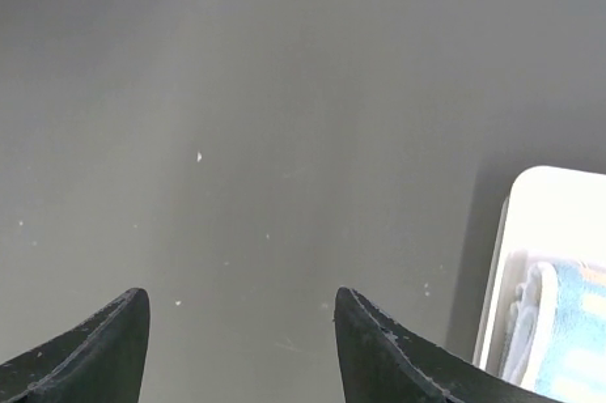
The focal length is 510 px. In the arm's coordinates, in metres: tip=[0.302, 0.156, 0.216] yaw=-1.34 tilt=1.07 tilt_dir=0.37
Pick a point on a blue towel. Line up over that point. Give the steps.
Blue towel: pixel (589, 330)
Going straight down, the gripper lands at: (319, 312)
Offset right in the image ≈ 0.136 m
Offset up in the image ≈ -0.010 m
Image right, in the arm's axes = (cos(yaw), sin(yaw)) = (cos(-1.34), sin(-1.34)) = (0.229, -0.973)
Image up, in the arm's axes = (-sin(yaw), cos(yaw)) = (0.973, 0.229)
Move = offset right × image right + offset up × image up = 0.136 × (0.229, -0.973) + (-0.010) × (0.973, 0.229) = (0.021, -0.135) m
Goal = tip + move = (0.302, 0.156) + (0.021, -0.135) = (0.323, 0.021) m
Length of the move = √(0.021² + (-0.135)²) = 0.137 m
Lined up before moving (within 0.02 m)? 0.137 ≥ 0.02, so no
